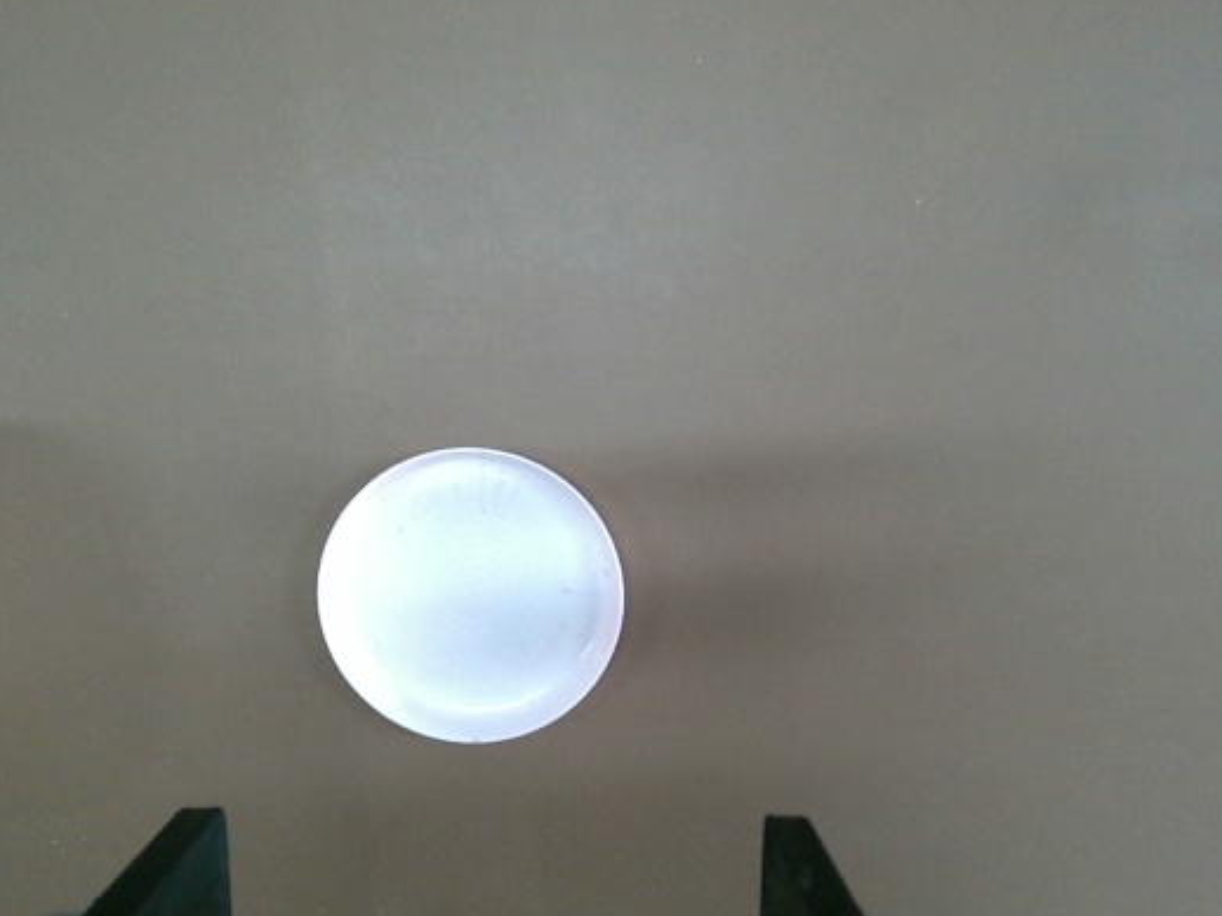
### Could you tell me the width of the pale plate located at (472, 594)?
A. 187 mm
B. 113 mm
A

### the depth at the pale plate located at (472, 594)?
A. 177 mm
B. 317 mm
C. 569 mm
C

